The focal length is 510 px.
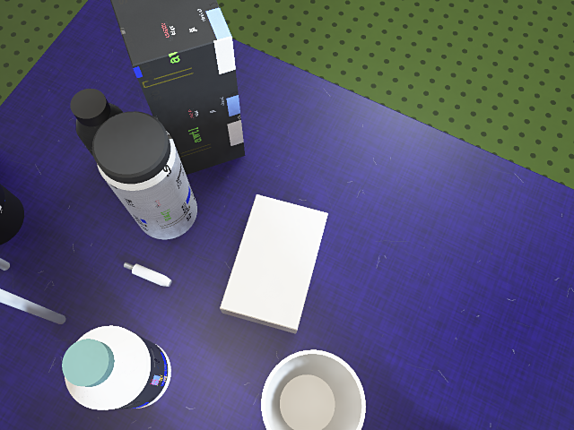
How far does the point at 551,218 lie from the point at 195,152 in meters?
0.37

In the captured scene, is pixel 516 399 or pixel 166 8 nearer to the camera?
pixel 166 8

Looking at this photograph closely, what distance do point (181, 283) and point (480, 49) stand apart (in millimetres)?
1433

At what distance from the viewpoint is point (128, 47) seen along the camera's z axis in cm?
36.1

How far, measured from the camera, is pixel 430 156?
21.61 inches

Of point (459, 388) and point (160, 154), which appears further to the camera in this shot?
point (459, 388)

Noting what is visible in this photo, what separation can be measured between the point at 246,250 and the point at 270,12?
1332mm

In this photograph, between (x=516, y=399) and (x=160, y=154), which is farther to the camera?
(x=516, y=399)

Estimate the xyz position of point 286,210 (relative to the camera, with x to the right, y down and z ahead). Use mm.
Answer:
(0, -4, 494)

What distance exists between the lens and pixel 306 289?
0.47 m

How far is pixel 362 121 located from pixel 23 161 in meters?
0.36

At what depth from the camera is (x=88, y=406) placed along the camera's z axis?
1.185ft

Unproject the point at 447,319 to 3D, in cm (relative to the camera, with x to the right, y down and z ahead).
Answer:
(15.4, 10.0, 48.9)

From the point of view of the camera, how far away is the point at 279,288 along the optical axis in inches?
18.40

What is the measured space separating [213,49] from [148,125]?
75 millimetres

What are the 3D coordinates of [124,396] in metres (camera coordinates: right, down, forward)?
(-0.115, 0.129, 0.361)

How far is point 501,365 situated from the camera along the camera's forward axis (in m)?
0.47

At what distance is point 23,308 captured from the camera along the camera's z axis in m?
0.40

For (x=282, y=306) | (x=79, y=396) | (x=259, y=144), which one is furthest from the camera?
(x=259, y=144)

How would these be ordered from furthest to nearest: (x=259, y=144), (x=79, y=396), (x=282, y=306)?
(x=259, y=144) → (x=282, y=306) → (x=79, y=396)

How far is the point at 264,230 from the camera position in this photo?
0.49m

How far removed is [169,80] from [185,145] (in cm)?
10.1

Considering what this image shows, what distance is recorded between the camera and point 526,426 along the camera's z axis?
45.7 centimetres
